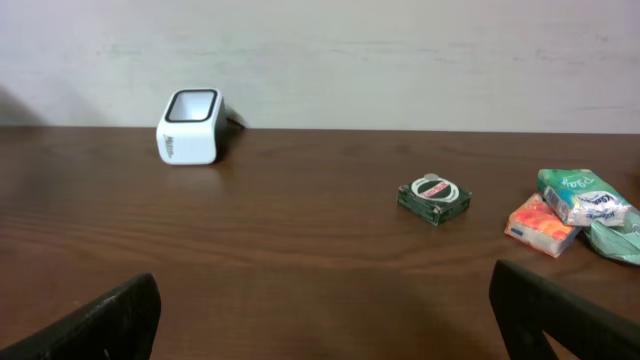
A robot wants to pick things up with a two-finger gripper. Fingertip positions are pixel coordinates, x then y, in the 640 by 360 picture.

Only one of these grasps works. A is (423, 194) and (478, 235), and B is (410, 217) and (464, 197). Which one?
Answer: B

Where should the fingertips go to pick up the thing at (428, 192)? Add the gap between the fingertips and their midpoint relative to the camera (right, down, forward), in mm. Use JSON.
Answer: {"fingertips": [[417, 221], [477, 205]], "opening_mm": 88, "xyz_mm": [157, 41, 385]}

